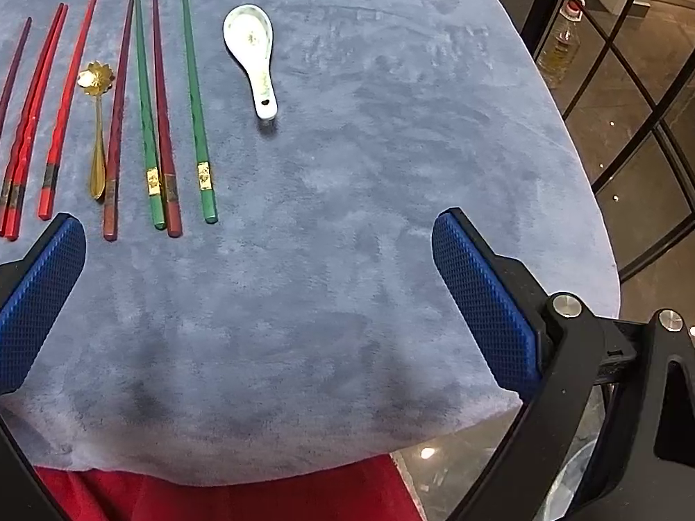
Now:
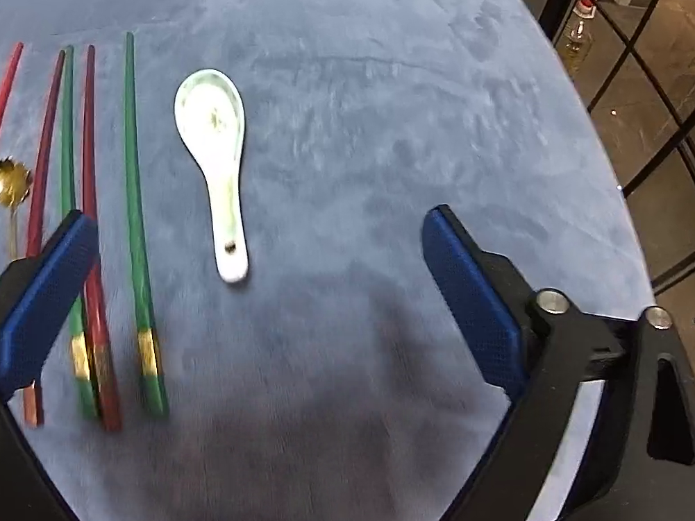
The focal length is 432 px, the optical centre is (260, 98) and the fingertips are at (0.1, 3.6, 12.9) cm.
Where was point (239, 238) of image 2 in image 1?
[272, 97]
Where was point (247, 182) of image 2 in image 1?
[274, 75]
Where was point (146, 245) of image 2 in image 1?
[203, 112]
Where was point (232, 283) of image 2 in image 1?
[265, 125]
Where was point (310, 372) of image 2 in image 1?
[319, 189]
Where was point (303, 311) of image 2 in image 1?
[312, 152]
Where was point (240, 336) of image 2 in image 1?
[270, 166]
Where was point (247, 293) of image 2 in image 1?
[274, 138]
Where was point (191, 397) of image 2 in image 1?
[234, 206]
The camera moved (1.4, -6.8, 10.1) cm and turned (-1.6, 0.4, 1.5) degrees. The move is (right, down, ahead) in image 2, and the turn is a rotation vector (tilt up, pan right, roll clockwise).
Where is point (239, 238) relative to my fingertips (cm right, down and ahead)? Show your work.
In image 1: (272, 97)
Lens distortion: small
With the camera's turn undone = (272, 97) rotated by (1.6, -0.4, -1.5) degrees = (269, 85)
Disparity in y = 85 - 238 = -153 px
Pixels from centre = 85 - 98 = -13 px
Depth = (focal length × move down - pixels from centre × move ahead) / disparity = (432 × (-6.8) - (-13) × 10.1) / (-153) = (-2937.6 - (-131.3)) / (-153) = -2806.3 / (-153) = 18.3 cm
Right of the camera ≈ -0.9 cm
Down from the camera ≈ 6.2 cm
From the fingertips = (right, down, depth) - fingertips = (-0.9, 6.2, 18.3) - (0.1, 3.6, 12.9) = (-1.0, 2.6, 5.4) cm
Between the fingers? no
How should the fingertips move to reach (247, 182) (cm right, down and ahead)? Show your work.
In image 1: (274, 75)
Lens distortion: small
With the camera's turn undone = (274, 75) rotated by (1.6, -0.4, -1.5) degrees = (270, 63)
Disparity in y = 63 - 182 = -119 px
Pixels from centre = 63 - 98 = -35 px
Depth = (focal length × move down - pixels from centre × move ahead) / disparity = (432 × (-6.8) - (-35) × 10.1) / (-119) = (-2937.6 - (-353.5)) / (-119) = -2584.1 / (-119) = 21.7 cm
Right of the camera = (x - centre x) × depth / focal length = (247 - 260) × 21.7 / 432 = -0.7 cm
Down from the camera = (y - centre y) × depth / focal length = (182 - 98) × 21.7 / 432 = 4.2 cm
From the fingertips = (right, down, depth) - fingertips = (-0.7, 4.2, 21.7) - (0.1, 3.6, 12.9) = (-0.8, 0.6, 8.8) cm
Between the fingers? no
